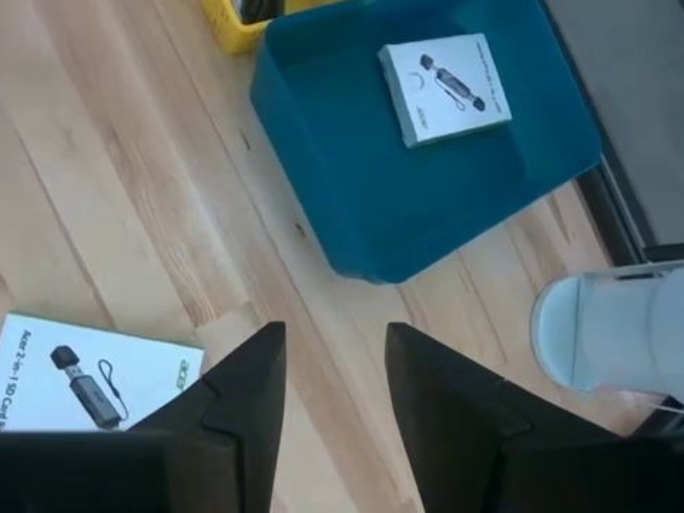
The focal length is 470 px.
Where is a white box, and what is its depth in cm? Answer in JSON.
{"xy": [439, 70], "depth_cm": 39.1}
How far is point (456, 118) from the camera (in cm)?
39.3
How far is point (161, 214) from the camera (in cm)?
31.6
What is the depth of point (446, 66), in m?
0.40
